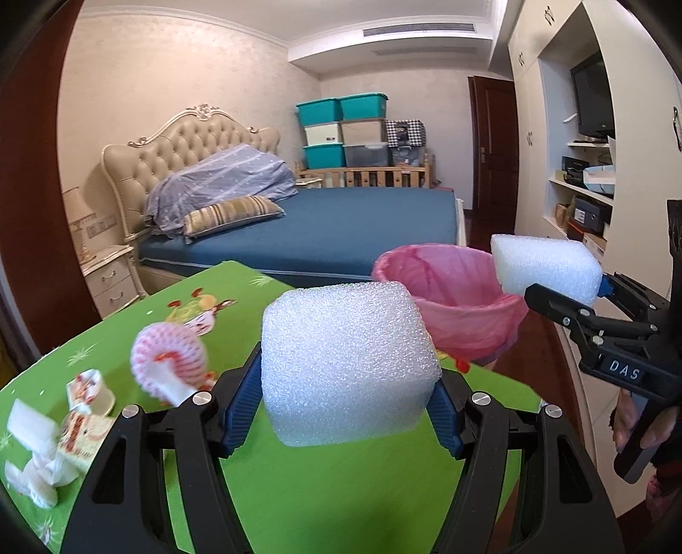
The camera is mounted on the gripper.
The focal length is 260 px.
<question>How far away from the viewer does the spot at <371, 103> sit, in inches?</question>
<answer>From the lens, the spot at <371, 103> is about 103.9 in away.</answer>
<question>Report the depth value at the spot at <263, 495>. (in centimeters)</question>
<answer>The spot at <263, 495> lies at roughly 13.7 cm from the camera.</answer>
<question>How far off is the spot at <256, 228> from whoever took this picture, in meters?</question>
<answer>Measured from the camera, the spot at <256, 228> is 1.263 m away.</answer>
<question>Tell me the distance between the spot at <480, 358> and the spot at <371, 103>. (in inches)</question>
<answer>The actual distance between the spot at <480, 358> and the spot at <371, 103> is close to 128.2 in.</answer>
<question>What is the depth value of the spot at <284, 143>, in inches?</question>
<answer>The range from the camera to the spot at <284, 143> is 118.3 in.</answer>
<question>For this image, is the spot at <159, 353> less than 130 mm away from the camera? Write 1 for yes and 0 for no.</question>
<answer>0</answer>
